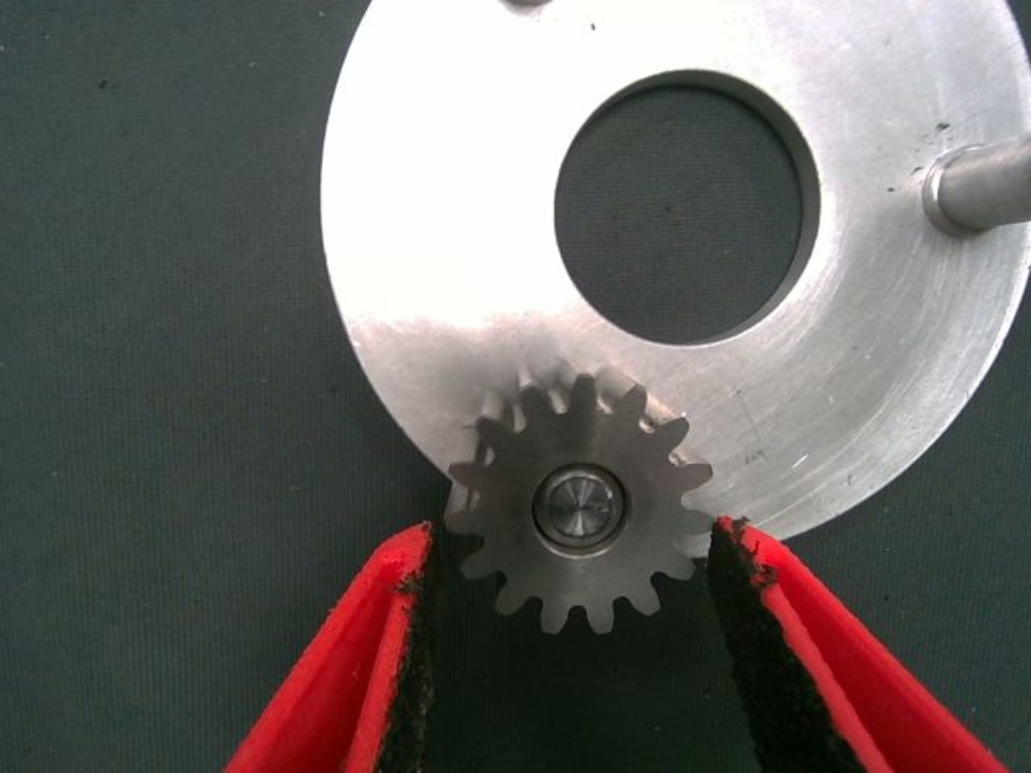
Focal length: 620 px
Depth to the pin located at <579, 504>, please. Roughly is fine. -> ~9 cm
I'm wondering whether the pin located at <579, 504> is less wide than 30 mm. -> yes
